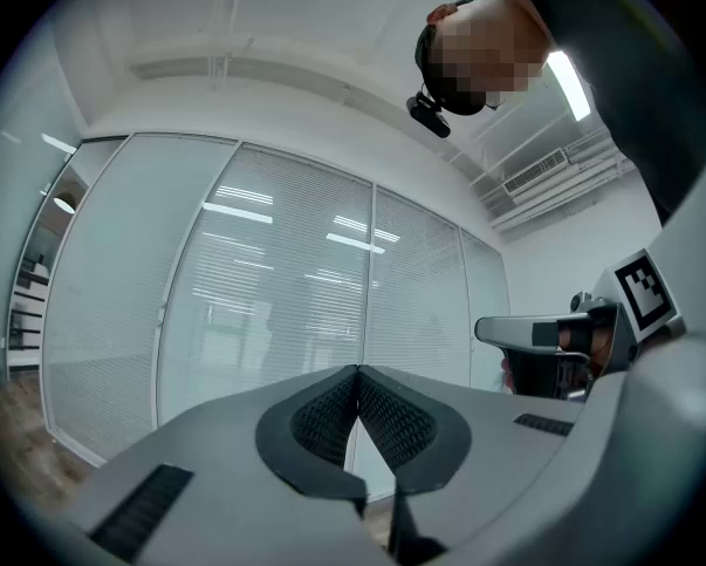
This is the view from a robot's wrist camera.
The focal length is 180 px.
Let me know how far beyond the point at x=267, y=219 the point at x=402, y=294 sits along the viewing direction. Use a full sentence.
From the camera, the point at x=402, y=294 is more distant than the point at x=267, y=219 by 239 mm.
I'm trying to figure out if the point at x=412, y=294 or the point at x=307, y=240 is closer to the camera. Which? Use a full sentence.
In the depth comparison of the point at x=412, y=294 and the point at x=307, y=240, the closer one is the point at x=307, y=240.
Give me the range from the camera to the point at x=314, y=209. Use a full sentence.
The depth of the point at x=314, y=209 is 1027 mm.
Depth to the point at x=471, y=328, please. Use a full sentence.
The point at x=471, y=328 sits 1348 mm from the camera.
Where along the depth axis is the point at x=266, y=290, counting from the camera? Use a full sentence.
The point at x=266, y=290 sits 812 mm from the camera.
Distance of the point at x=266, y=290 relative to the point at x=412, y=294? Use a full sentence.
Going straight from the point at x=412, y=294 to the point at x=266, y=290 covers 903 mm.
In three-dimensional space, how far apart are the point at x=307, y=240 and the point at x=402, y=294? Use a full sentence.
The point at x=307, y=240 and the point at x=402, y=294 are 680 mm apart.
